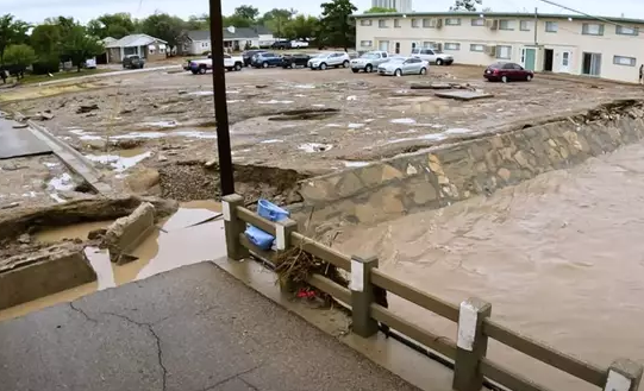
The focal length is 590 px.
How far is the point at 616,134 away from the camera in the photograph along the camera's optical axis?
843 inches

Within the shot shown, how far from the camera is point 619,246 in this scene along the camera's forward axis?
11.5 metres

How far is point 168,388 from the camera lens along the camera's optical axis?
5.18 m

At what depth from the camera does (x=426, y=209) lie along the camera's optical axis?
1342 cm

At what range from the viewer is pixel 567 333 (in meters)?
7.86

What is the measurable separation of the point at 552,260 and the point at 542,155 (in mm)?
7808

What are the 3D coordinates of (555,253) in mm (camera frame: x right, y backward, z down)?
(4432, -11093, 1109)

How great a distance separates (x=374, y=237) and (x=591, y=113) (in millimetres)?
13851

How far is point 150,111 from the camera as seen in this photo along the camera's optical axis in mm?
25898

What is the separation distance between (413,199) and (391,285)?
8.11 metres

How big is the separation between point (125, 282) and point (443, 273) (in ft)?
17.1

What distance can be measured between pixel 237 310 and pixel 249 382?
1450mm

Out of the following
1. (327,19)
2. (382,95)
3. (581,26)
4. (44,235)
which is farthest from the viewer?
(327,19)

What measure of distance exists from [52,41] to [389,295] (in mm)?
64913

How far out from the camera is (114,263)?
8.96 metres

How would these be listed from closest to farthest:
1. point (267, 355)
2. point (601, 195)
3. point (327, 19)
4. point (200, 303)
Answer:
point (267, 355)
point (200, 303)
point (601, 195)
point (327, 19)

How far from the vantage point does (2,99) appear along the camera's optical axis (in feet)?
116

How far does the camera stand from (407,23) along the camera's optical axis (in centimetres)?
5815

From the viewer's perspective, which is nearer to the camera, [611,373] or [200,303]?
[611,373]

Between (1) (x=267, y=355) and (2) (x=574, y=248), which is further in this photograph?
(2) (x=574, y=248)

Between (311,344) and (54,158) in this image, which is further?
(54,158)

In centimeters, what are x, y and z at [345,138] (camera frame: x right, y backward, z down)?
(73, -1805, -176)

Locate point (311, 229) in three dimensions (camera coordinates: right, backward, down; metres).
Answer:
(-0.21, -11.62, 0.69)
